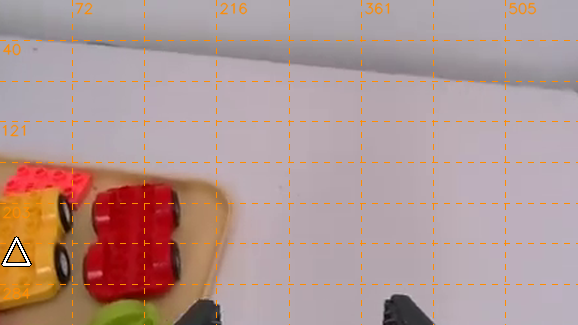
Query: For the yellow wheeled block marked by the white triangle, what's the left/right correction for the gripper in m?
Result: left by 0.197m
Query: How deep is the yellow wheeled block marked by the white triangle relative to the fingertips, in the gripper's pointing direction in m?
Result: 0.205m
